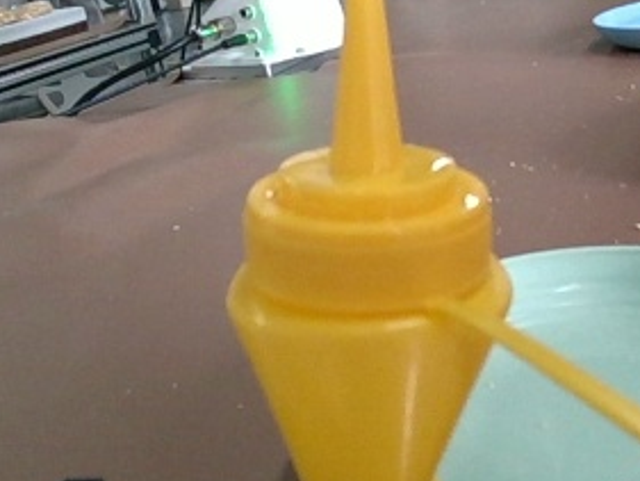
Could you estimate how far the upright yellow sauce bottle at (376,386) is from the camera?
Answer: 0.125 m.
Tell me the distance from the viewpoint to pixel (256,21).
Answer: 1.094 m.
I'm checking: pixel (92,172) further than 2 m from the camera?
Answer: No.
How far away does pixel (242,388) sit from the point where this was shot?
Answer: 0.388 m.
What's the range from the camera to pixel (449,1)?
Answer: 1.451 m.
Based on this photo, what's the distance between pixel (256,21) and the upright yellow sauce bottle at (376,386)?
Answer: 1.015 m.
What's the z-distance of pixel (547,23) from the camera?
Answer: 1.081 m.
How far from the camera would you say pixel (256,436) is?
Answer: 0.351 m.
